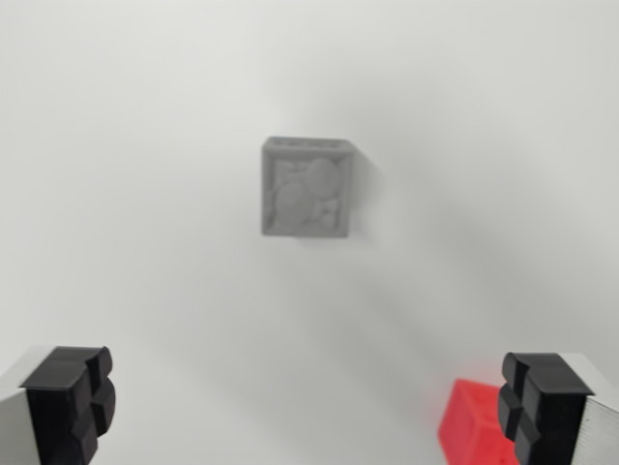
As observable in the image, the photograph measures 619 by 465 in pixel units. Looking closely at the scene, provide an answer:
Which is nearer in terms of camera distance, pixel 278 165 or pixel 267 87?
pixel 278 165

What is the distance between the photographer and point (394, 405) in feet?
1.281

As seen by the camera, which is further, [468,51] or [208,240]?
[208,240]

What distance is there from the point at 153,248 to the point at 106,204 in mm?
43

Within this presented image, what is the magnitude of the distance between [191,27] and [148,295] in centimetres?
18.9

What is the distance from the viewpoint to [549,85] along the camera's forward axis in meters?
0.323

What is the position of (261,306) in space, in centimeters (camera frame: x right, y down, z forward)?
(-4.2, 5.4, 36.6)

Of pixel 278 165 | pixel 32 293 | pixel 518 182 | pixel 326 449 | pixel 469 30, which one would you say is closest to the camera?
pixel 278 165

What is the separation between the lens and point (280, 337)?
374 mm

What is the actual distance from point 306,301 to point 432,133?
0.494 ft

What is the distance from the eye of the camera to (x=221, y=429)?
39.7cm

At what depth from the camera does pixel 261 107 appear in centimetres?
32.6

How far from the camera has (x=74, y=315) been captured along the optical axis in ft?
1.208

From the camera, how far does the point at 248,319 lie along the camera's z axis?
0.369 metres

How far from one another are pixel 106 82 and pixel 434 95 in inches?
8.46

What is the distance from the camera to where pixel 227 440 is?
40.0cm

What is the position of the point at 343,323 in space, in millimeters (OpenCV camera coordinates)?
(20, 67, 371)

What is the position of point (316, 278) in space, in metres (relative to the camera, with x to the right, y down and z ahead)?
(0.000, 0.033, 0.360)

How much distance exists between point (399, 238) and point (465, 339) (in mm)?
96

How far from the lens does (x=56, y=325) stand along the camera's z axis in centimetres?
37.1

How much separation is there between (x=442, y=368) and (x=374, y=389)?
0.181 feet

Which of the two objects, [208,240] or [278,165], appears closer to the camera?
[278,165]

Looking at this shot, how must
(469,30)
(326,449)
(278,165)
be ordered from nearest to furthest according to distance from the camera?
(278,165) < (469,30) < (326,449)
